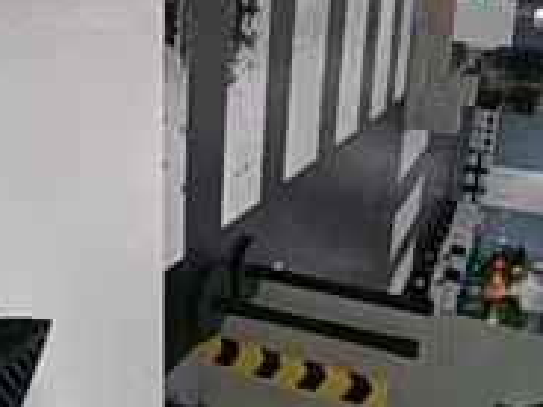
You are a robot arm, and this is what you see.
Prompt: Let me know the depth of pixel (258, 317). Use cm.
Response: ~263.6 centimetres

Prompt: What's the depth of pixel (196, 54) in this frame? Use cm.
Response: ~227.2 centimetres

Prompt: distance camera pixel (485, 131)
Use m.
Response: ~14.553 metres

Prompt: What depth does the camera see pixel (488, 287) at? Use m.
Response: ~10.841 metres

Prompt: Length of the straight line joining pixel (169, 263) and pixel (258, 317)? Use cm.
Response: ~47.0 centimetres

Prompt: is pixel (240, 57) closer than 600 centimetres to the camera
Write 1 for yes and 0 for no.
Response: 1

